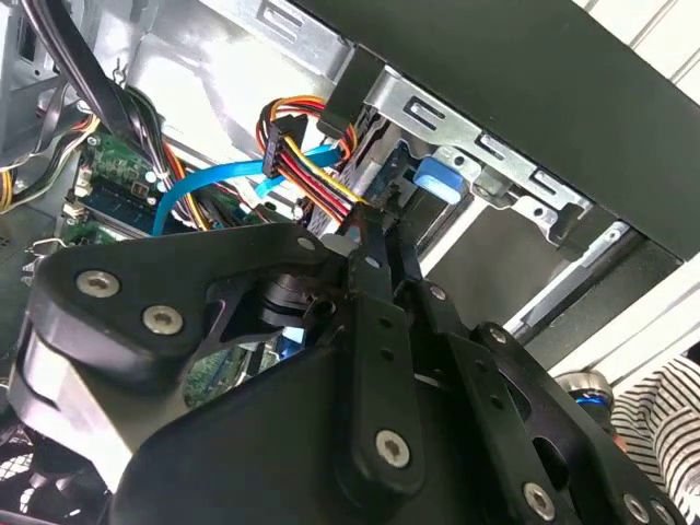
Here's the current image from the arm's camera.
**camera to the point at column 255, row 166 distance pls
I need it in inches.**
7.4

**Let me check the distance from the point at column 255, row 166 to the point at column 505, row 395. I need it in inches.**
5.5

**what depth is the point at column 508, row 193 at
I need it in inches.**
6.0

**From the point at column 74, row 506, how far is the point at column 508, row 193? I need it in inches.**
14.3

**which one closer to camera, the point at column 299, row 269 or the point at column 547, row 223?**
point at column 299, row 269

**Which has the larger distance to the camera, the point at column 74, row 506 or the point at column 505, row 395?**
point at column 74, row 506

